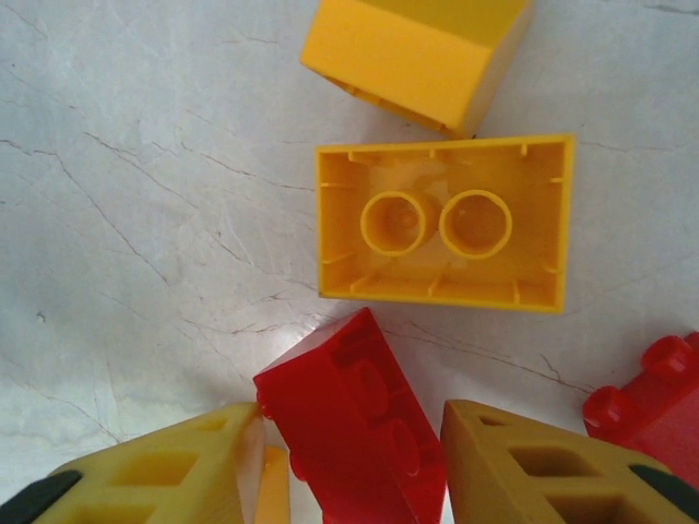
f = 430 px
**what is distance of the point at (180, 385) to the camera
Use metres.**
0.141 m

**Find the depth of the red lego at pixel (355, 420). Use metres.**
0.085 m

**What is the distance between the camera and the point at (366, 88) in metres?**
0.074 m

